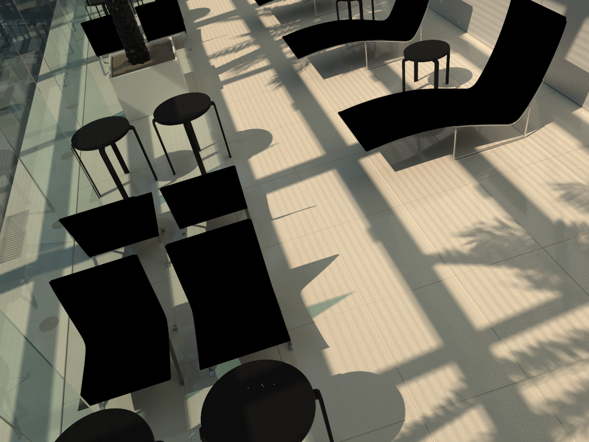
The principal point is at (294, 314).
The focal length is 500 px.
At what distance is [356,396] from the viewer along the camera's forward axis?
12.3 ft

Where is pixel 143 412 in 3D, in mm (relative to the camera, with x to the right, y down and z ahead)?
(-1200, 778, 3985)

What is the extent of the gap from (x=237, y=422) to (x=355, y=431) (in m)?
1.04

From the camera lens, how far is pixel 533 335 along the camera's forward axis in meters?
3.81

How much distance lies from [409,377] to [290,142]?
377 cm

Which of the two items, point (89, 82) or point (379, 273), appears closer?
point (379, 273)

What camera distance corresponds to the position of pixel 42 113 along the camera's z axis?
15.4 feet

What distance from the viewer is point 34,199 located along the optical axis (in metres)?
4.98

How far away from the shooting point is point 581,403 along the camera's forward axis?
11.1 ft

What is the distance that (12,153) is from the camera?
4.79 meters

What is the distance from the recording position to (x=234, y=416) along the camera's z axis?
2900 millimetres

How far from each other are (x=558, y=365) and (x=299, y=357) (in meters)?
1.92

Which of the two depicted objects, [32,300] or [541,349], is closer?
[541,349]

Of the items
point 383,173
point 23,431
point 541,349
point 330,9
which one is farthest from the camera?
point 330,9

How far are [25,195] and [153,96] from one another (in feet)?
10.9

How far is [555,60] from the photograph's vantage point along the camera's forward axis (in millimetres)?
5926

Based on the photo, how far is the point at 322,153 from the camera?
5993 mm

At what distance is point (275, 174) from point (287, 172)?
0.14 metres

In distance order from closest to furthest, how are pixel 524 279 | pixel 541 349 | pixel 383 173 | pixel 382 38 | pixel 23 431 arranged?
pixel 23 431 < pixel 541 349 < pixel 524 279 < pixel 383 173 < pixel 382 38

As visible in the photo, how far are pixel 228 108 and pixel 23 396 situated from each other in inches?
212

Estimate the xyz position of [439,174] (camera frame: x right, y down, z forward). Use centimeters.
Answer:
(154, -148, 532)

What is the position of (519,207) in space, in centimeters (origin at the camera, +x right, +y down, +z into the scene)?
(214, -101, 476)
